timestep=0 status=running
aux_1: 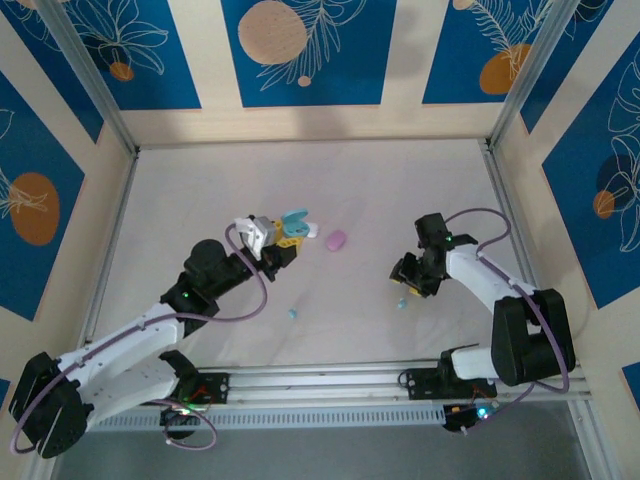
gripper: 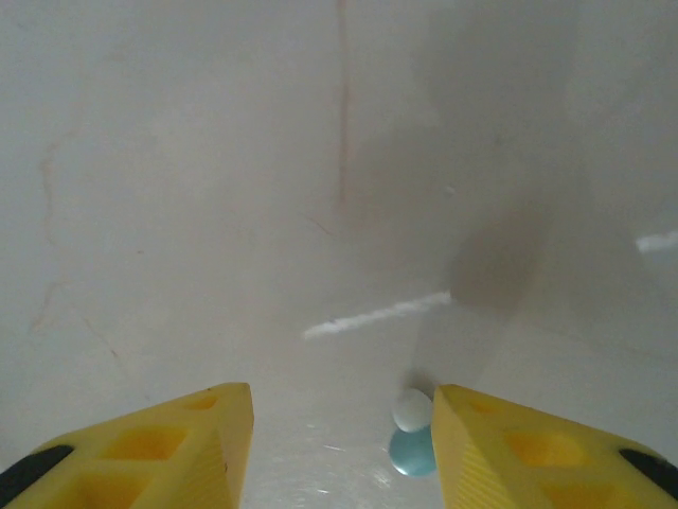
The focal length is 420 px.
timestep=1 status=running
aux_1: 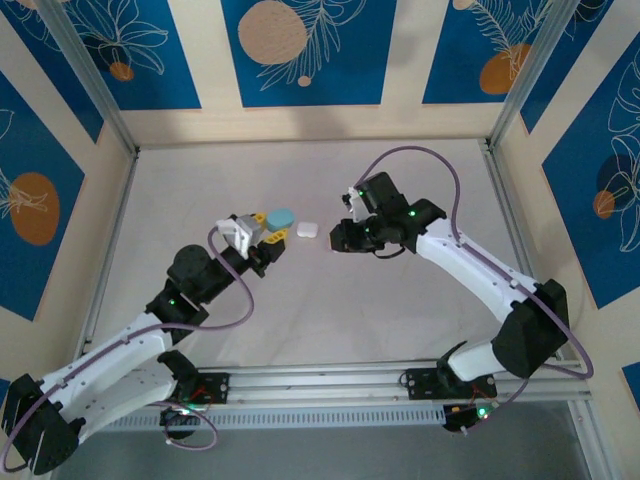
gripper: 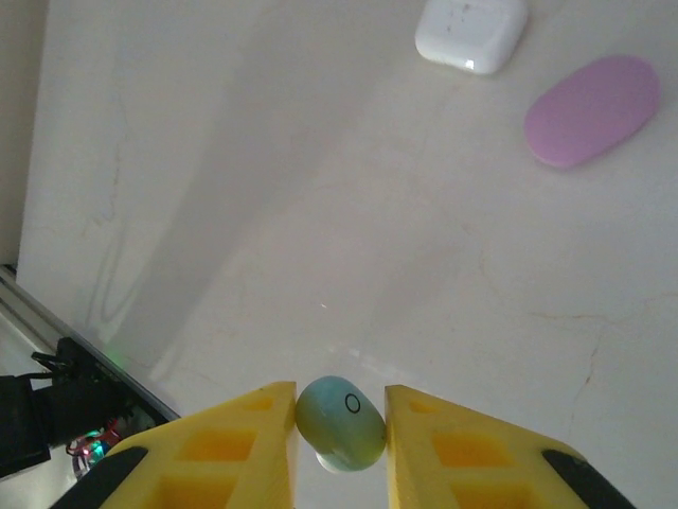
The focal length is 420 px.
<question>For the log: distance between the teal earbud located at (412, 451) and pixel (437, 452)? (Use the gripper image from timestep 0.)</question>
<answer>It comes to 3.9 centimeters.</answer>
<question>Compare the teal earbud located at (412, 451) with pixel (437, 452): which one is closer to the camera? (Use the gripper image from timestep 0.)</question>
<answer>That's pixel (437, 452).</answer>
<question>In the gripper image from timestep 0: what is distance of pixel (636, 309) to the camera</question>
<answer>The depth is 9.7 centimeters.</answer>
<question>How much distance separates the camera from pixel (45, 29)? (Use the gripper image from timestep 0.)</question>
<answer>That's 11.4 centimeters.</answer>
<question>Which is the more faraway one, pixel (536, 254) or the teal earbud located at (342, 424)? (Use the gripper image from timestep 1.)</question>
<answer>Looks like pixel (536, 254).</answer>
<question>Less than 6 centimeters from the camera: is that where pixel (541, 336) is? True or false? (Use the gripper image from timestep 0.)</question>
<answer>False.</answer>
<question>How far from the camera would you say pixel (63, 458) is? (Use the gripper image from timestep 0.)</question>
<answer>Close to 6.1 centimeters.</answer>
